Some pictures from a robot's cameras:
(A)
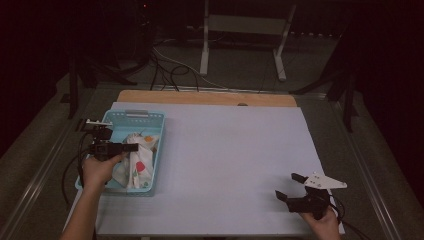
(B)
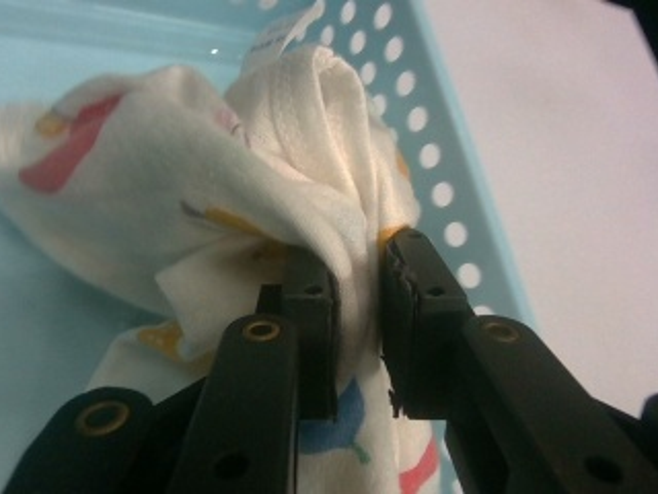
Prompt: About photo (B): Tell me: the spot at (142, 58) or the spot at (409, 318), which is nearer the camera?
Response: The spot at (409, 318).

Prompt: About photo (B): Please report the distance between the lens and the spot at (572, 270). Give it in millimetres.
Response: Approx. 325 millimeters.

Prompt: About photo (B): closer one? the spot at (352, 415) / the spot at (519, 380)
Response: The spot at (519, 380).

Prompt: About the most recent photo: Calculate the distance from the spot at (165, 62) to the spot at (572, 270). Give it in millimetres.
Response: Approx. 296 millimeters.

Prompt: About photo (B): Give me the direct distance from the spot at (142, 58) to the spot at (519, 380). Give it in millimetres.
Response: Approx. 192 millimeters.

